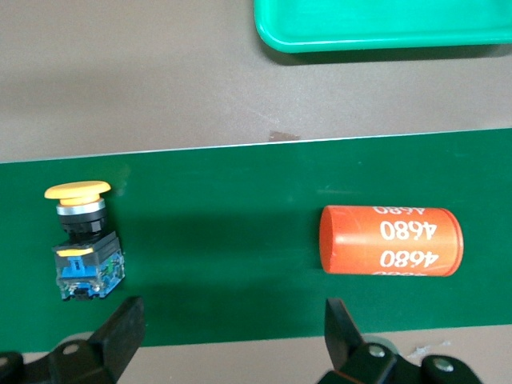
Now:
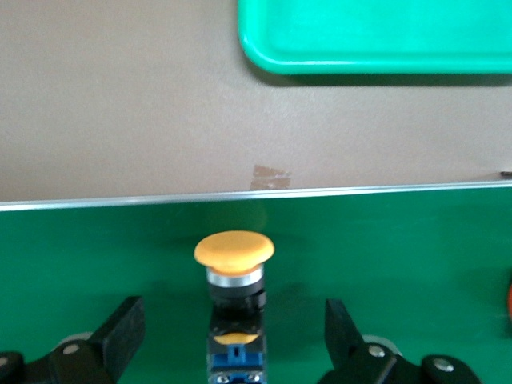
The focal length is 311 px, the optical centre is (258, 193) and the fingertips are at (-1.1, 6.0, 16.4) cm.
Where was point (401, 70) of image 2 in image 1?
[389, 46]
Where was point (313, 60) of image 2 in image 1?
[315, 40]
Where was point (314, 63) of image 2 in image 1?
[316, 43]
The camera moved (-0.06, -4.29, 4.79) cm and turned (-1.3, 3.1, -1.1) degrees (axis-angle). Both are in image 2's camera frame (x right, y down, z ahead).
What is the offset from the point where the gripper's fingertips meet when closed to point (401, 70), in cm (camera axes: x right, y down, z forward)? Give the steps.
Same point in image 1: (389, 46)
Lens distortion: small
Corrected for the turn = (389, 46) rotated by (1.3, -3.1, 1.1) degrees = (374, 43)
Shift in x = 374 − 401 = -27 px
Pixels from centre = 374 − 258 = 116 px
Depth = (focal length × move right − pixels from centre × move ahead) ÷ shift = (311 × (-0.06) − 116 × 4.79) ÷ (-27) = (-18.66 − 555.64) ÷ (-27) = -574.3 ÷ (-27) = 21.3 cm
Right of the camera = (x − centre x) × depth ÷ focal length = (401 − 258) × 21.3 ÷ 311 = 9.8 cm
Down from the camera = (y − centre y) × depth ÷ focal length = (70 − 193) × 21.3 ÷ 311 = -8.4 cm
From the fingertips = (right, down, depth) − fingertips = (9.8, -8.4, 21.3) − (-1.1, 6.0, 16.4) = (10.9, -14.4, 4.9) cm
Is that point where the fingertips would close? no
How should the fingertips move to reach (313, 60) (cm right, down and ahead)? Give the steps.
Same point in image 1: (315, 40)
Lens distortion: small
Corrected for the turn = (315, 40) rotated by (1.3, -3.1, 1.1) degrees = (301, 33)
Shift in y = 33 − 60 = -27 px
Pixels from centre = 33 − 193 = -160 px
Depth = (focal length × move down − pixels from centre × move ahead) ÷ shift = (311 × (-4.29) − (-160) × 4.79) ÷ (-27) = (-1334.19 − (-766.4)) ÷ (-27) = -567.79 ÷ (-27) = 21.0 cm
Right of the camera = (x − centre x) × depth ÷ focal length = (313 − 258) × 21.0 ÷ 311 = 3.7 cm
Down from the camera = (y − centre y) × depth ÷ focal length = (60 − 193) × 21.0 ÷ 311 = -9.0 cm
From the fingertips = (right, down, depth) − fingertips = (3.7, -9.0, 21.0) − (-1.1, 6.0, 16.4) = (4.8, -15.0, 4.6) cm
Is that point where the fingertips would close? no
